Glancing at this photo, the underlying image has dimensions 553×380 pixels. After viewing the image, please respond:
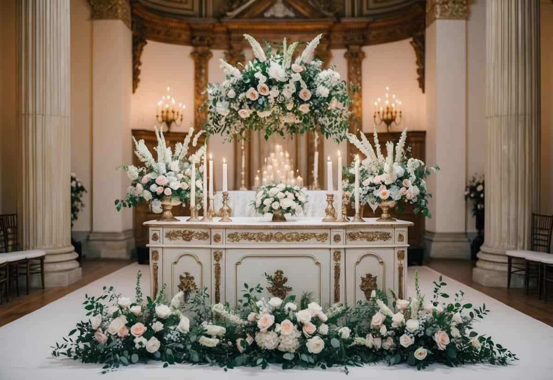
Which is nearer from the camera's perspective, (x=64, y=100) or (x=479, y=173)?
(x=64, y=100)

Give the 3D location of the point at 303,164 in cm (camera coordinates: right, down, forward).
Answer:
(71, -67, 1364)

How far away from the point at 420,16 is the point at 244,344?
33.1 ft

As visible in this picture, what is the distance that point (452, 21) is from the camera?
1145 cm

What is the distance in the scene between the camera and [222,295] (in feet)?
18.0

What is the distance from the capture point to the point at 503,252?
830 centimetres

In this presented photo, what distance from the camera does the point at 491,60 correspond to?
8.59m

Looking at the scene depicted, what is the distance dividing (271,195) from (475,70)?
7.62 metres

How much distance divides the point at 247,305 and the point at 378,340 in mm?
1281

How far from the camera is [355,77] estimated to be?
44.3ft

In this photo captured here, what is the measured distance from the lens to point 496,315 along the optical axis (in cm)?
639

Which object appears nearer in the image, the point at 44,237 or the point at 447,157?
the point at 44,237

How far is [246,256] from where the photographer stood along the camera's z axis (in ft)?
18.0

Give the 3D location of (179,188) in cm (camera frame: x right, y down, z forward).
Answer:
(-110, -2, 600)

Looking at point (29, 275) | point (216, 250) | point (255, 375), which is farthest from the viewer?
point (29, 275)

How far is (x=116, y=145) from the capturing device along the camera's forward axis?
38.1 ft

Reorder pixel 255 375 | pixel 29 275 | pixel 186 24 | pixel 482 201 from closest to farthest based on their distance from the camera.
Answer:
pixel 255 375 → pixel 29 275 → pixel 482 201 → pixel 186 24

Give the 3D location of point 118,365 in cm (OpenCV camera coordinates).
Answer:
(-138, 153, 459)

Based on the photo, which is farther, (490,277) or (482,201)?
(482,201)

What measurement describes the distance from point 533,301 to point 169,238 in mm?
5094

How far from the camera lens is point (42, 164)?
8.26m

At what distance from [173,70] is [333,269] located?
9.55 m

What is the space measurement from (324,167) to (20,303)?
818 centimetres
